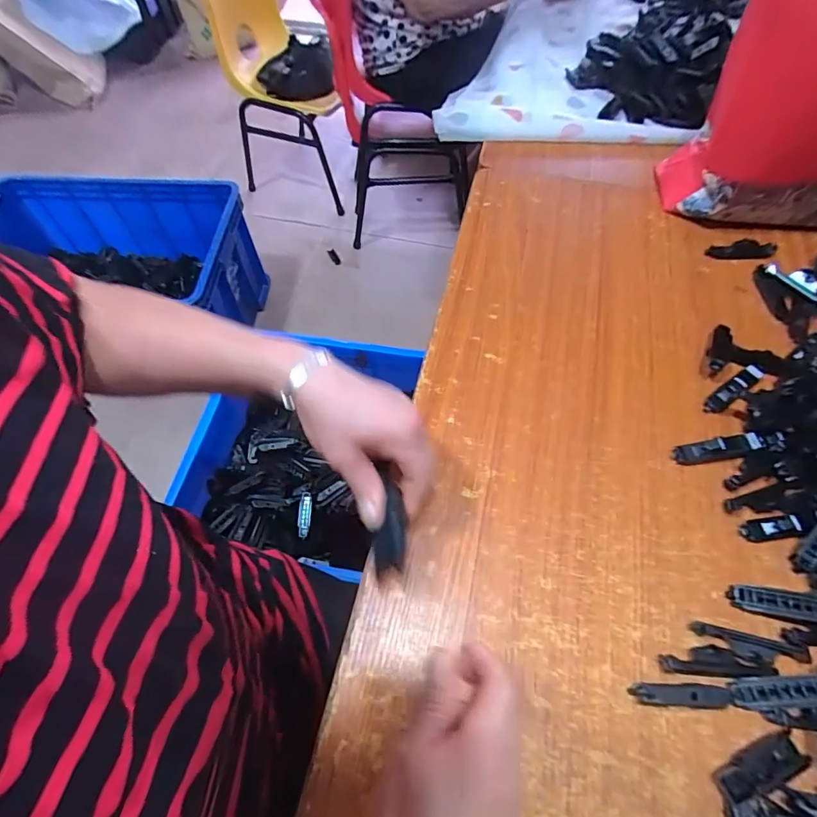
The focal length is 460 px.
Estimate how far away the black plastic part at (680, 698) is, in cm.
33.2
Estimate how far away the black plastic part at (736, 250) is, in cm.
56.9
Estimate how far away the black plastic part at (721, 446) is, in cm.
43.1
